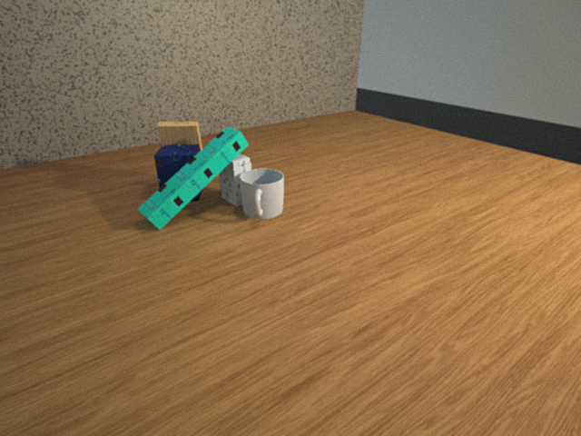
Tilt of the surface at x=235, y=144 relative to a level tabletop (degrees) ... 89°
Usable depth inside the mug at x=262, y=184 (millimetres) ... 59 mm
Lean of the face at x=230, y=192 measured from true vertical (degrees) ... 0°
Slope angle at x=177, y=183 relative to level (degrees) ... 31°
